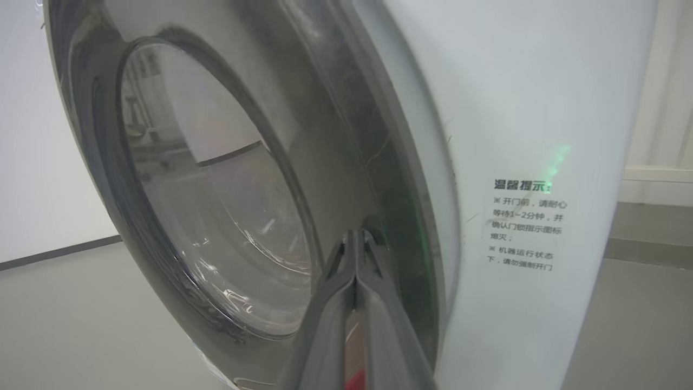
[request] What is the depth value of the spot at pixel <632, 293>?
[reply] It's roughly 56.9 centimeters from the lens.
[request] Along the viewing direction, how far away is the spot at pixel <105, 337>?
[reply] Around 69.5 centimeters.
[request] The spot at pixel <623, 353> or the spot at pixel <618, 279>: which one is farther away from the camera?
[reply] I'd go with the spot at pixel <618, 279>.
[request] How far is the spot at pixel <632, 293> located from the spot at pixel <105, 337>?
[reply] 133.4 centimeters
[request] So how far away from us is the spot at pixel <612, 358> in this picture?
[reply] Close to 45.5 centimeters.
